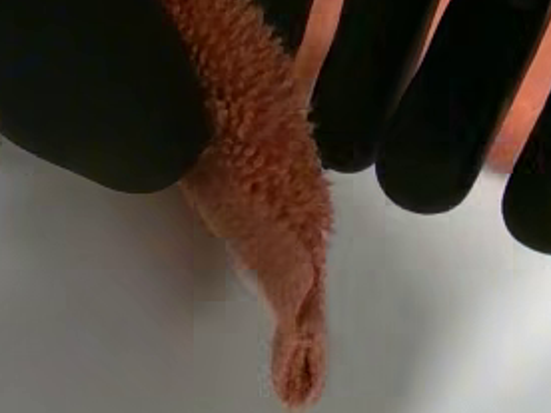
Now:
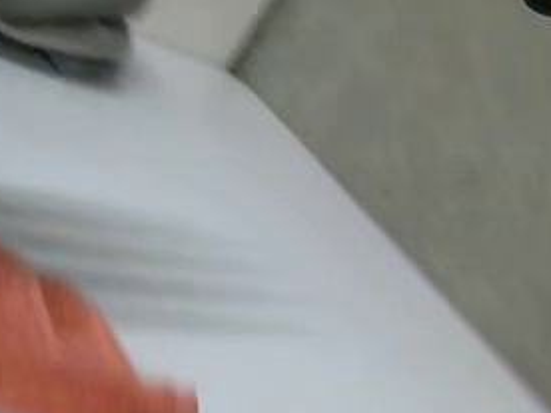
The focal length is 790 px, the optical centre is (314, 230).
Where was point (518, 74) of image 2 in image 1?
out of view
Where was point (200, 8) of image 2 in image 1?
out of view
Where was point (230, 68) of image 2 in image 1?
out of view
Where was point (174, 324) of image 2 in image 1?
out of view
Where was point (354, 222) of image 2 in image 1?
out of view
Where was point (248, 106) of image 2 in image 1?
out of view
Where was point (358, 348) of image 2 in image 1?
out of view
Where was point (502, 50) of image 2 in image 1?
out of view
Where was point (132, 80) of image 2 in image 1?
out of view
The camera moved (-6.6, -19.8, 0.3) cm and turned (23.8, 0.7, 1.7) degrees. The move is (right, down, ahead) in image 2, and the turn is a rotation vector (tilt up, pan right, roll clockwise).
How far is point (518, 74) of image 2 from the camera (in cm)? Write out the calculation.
In image 1: out of view, so can't triangulate
Depth by eye ≈ 71.7 cm
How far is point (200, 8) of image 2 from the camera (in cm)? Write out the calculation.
In image 1: out of view, so can't triangulate
Depth by eye ≈ 89.6 cm
